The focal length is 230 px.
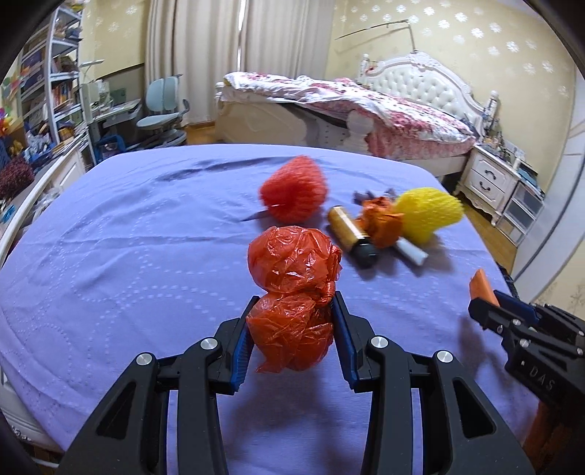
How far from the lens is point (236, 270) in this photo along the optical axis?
0.186 m

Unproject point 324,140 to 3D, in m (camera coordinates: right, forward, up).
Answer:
(0.128, 0.885, 0.453)

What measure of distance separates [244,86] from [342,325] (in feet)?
5.414

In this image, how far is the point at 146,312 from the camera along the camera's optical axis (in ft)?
0.473

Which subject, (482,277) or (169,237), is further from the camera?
(169,237)

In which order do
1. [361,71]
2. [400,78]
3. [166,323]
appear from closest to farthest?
[166,323]
[400,78]
[361,71]

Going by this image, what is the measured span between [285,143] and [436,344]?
1.119m

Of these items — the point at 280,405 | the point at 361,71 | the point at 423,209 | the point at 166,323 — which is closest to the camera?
the point at 280,405

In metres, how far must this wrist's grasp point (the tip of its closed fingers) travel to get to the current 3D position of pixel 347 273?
0.078

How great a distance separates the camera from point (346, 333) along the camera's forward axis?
8.4 centimetres

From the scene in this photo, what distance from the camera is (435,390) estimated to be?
5.1 cm

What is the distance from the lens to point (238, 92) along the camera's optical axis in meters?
1.319

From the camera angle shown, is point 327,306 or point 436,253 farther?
point 436,253

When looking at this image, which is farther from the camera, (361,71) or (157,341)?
(361,71)

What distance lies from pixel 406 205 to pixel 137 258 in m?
0.274

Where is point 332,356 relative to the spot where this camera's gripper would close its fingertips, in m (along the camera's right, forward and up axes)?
(0.026, 0.008, -0.041)

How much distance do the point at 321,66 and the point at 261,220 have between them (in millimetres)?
3508

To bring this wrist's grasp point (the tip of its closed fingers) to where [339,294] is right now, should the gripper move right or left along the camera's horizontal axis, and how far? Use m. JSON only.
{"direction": "right", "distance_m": 0.023}

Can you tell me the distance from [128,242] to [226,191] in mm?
138

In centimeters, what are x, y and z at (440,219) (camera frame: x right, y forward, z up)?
(14.9, 19.4, 2.7)

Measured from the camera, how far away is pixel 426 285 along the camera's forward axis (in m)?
0.186

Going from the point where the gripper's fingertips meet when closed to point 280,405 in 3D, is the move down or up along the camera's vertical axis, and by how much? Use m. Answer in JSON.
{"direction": "down", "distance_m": 0.063}

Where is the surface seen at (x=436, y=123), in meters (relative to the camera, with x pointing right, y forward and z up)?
(0.888, 1.043, 0.768)

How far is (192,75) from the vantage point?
6.030 feet

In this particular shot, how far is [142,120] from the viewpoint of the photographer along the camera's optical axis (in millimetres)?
1603

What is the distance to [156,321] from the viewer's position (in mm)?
141

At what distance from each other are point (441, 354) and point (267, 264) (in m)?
0.083
